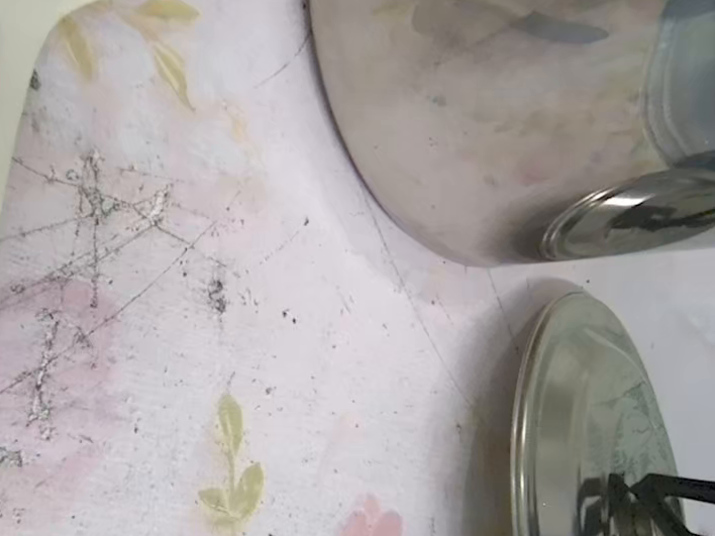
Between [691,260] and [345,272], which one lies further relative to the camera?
[691,260]

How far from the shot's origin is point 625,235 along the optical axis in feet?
1.058

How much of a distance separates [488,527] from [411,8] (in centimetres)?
27.4

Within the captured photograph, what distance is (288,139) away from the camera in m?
0.323

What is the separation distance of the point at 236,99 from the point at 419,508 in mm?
221

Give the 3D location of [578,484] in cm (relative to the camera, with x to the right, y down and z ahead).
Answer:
(12.0, 11.8, 42.5)

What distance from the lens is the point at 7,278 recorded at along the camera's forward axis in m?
0.219

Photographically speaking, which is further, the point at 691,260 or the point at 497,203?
the point at 691,260

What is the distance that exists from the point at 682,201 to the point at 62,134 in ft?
0.755

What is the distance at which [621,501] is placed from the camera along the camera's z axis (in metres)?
0.454

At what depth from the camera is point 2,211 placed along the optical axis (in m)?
0.220

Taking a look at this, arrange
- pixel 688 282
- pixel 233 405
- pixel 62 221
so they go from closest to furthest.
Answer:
pixel 62 221 → pixel 233 405 → pixel 688 282

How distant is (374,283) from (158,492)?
0.503ft

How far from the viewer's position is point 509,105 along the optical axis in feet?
0.935

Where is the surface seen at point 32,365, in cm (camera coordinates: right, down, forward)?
(-11.6, 3.3, 22.3)

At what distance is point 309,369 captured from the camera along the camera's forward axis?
1.059ft

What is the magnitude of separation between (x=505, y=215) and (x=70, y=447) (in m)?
0.211

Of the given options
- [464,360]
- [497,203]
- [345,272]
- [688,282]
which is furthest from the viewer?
[688,282]

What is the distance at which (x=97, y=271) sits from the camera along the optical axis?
0.245 meters

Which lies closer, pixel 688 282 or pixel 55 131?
pixel 55 131

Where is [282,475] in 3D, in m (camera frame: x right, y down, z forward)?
(-0.036, 0.089, 0.306)

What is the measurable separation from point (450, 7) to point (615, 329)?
291 mm

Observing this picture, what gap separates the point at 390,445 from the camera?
1.185 feet
